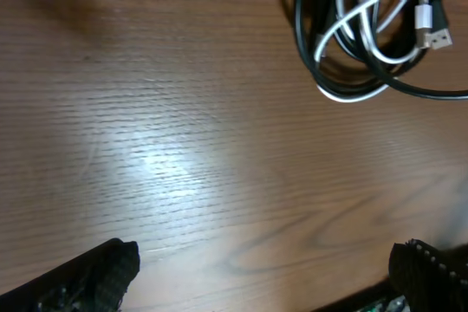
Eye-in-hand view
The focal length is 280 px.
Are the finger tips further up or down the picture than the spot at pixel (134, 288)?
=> up
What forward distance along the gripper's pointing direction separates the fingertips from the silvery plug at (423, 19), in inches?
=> 5.0 in
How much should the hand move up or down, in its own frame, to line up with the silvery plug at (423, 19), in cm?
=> up by 7.2 cm
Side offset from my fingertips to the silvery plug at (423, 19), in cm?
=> right by 10.1 cm
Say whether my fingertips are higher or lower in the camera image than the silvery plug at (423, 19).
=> lower
